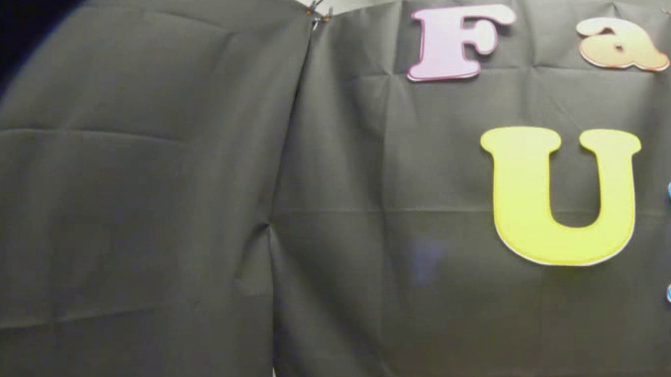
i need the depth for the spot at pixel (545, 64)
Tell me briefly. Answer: The spot at pixel (545, 64) appears at a camera distance of 641 mm.
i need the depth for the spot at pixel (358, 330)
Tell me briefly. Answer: The spot at pixel (358, 330) appears at a camera distance of 709 mm.
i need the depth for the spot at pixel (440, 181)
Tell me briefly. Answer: The spot at pixel (440, 181) appears at a camera distance of 686 mm.
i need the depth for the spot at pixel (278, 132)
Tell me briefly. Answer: The spot at pixel (278, 132) appears at a camera distance of 976 mm.
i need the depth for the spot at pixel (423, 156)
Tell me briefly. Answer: The spot at pixel (423, 156) appears at a camera distance of 732 mm.
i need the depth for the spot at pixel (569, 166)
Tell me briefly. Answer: The spot at pixel (569, 166) appears at a camera distance of 535 mm.
